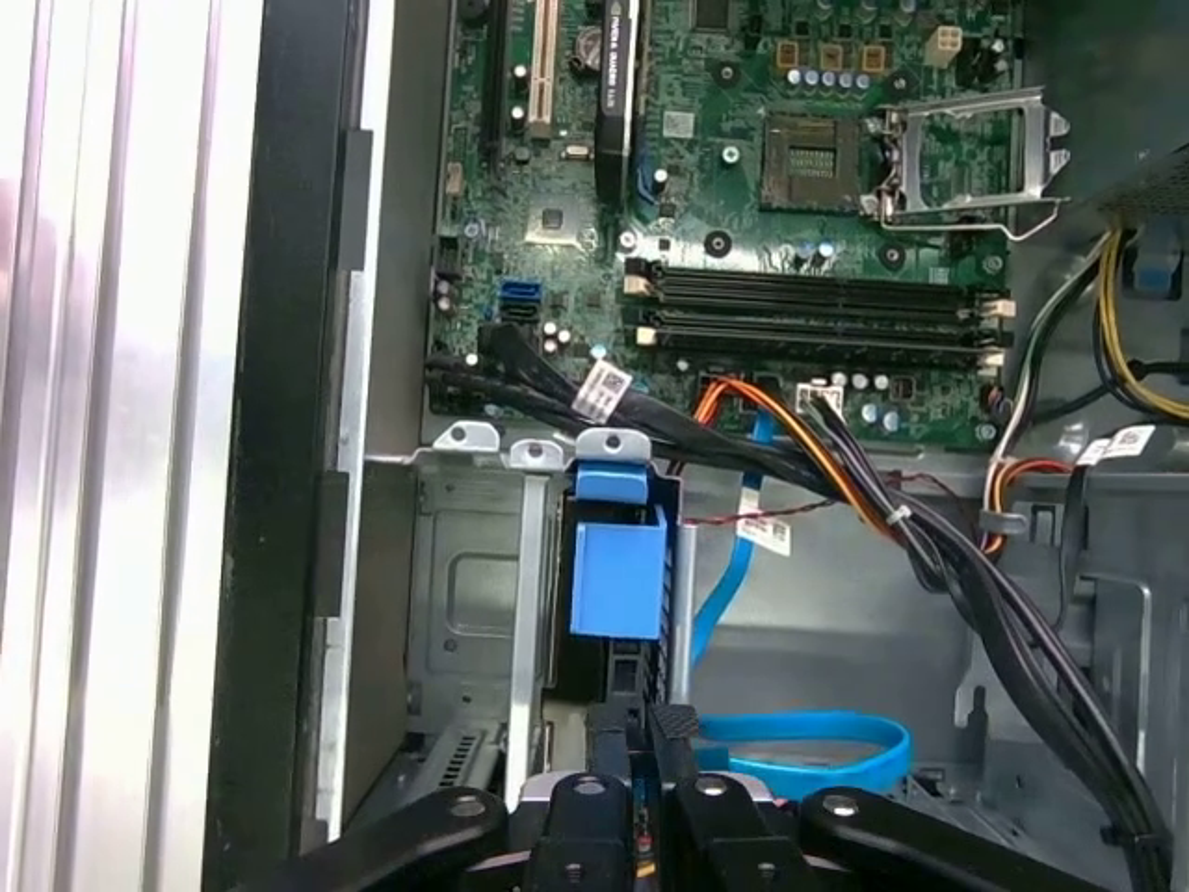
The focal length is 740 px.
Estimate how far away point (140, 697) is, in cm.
32.9
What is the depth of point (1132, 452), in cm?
23.3
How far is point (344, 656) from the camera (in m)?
0.16
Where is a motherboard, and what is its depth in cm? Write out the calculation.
Pixel: (671, 168)
Edge pixels: (439, 207), (998, 225)
Apparent size = sqrt((998 - 439)**2 + (225 - 207)**2) = 559 px
Actual size ~ 23.1 cm
Distance = focal length * actual size / apparent size = 740 * 23.1 / 559 = 30.6 cm
